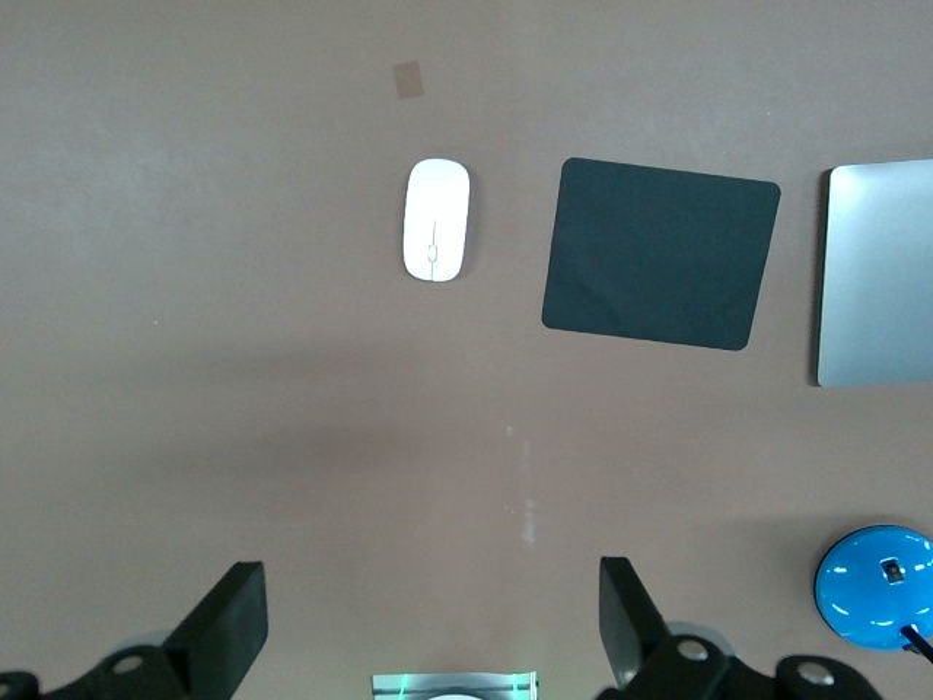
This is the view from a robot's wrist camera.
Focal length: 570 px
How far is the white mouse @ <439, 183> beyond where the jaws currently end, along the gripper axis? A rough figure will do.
Estimated 38 cm.
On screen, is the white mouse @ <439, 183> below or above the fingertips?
In the picture, the white mouse @ <439, 183> is above the fingertips.
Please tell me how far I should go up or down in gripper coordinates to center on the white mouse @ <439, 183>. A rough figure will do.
Shift 19 cm up.
